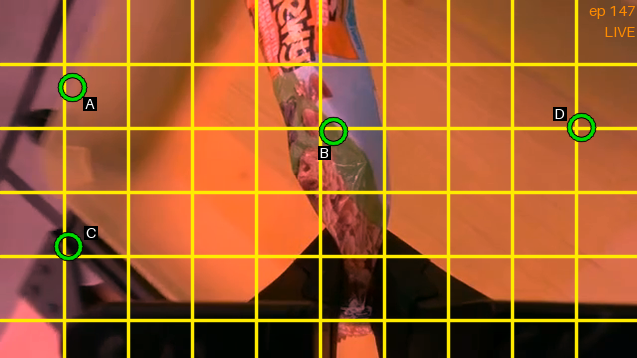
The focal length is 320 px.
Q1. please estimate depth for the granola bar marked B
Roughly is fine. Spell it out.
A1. Eighty-four millimetres.

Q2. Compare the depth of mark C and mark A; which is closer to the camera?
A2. Mark A.

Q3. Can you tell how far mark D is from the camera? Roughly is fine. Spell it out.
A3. One hundred forty-eight millimetres.

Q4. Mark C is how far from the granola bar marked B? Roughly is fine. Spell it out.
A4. Two hundred twenty-three millimetres.

